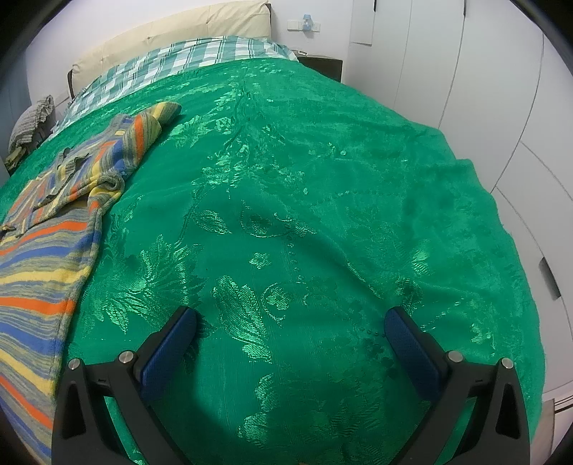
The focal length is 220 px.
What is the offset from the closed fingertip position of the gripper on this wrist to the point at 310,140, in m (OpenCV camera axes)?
(0.020, -0.144, 0.078)

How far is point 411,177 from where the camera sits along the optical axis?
0.177 meters

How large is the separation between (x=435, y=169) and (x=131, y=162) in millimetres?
326

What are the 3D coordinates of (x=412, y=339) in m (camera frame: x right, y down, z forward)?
(0.052, 0.039, 0.077)

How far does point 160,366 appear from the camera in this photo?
6.7cm

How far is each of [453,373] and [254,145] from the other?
23.0 cm

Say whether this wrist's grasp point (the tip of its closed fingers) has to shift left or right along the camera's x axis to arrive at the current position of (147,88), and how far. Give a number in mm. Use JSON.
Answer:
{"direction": "left", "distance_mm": 528}

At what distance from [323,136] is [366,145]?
4.6cm

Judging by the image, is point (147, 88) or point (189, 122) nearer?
point (189, 122)

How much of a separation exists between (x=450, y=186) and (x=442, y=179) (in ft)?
0.037

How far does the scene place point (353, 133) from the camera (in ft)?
0.709

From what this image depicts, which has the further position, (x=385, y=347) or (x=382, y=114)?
(x=382, y=114)

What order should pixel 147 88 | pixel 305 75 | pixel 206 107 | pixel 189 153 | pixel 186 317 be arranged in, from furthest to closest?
pixel 147 88 > pixel 305 75 > pixel 206 107 > pixel 189 153 > pixel 186 317

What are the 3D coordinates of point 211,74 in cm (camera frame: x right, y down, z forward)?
(-23.1, -50.4, 47.6)

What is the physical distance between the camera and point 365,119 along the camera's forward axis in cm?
24.0

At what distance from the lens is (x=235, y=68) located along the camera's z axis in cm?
50.0

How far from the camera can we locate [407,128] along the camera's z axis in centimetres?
22.7

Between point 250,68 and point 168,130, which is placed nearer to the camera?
point 168,130

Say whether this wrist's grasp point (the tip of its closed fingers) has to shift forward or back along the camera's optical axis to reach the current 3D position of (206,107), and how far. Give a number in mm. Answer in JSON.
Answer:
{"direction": "forward", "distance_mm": 149}

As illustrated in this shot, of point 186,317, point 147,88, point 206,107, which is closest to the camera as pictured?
point 186,317

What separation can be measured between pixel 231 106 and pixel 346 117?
0.166 metres

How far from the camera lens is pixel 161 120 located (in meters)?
0.228

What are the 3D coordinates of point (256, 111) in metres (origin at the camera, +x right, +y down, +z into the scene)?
(-0.044, -0.178, 0.253)

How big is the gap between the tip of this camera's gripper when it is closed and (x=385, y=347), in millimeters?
60

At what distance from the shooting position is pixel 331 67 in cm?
112.6

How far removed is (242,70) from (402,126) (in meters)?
0.505

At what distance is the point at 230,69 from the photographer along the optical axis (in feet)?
1.621
